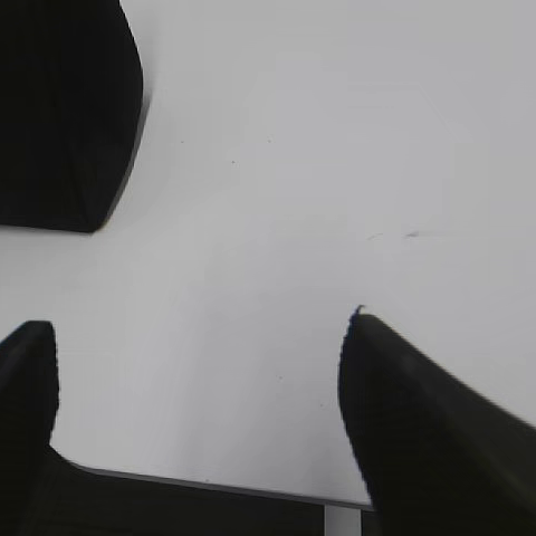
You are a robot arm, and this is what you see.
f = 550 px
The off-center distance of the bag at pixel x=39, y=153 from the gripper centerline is 100mm left.
